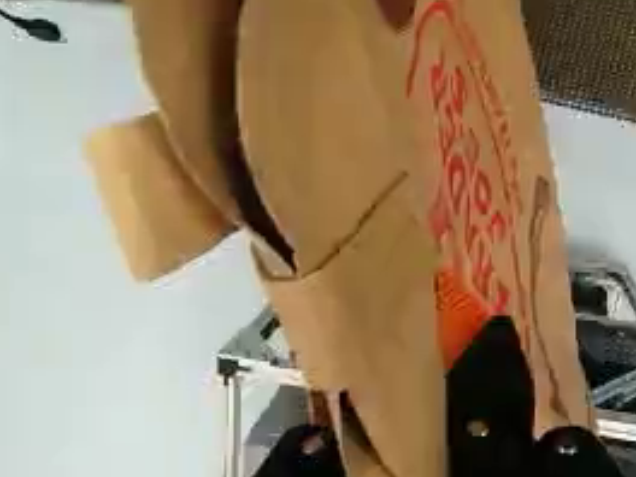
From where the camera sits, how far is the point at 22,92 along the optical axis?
4.273 feet

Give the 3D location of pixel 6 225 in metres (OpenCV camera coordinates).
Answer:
(-0.667, -0.036, 1.422)

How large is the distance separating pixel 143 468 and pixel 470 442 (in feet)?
5.155

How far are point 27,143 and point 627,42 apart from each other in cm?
126.1

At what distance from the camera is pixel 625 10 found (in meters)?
0.380

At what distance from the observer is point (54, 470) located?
1623 millimetres

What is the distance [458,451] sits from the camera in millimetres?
129

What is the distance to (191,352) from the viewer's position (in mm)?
1403

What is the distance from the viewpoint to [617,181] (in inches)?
39.73

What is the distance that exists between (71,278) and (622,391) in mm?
1188

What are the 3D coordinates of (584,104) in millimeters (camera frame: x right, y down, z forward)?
(204, -104, 410)

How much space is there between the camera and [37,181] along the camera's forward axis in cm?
136.4

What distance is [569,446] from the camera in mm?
119

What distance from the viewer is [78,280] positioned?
1418mm

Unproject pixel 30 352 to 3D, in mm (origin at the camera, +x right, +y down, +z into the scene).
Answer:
(-652, 260, 1520)
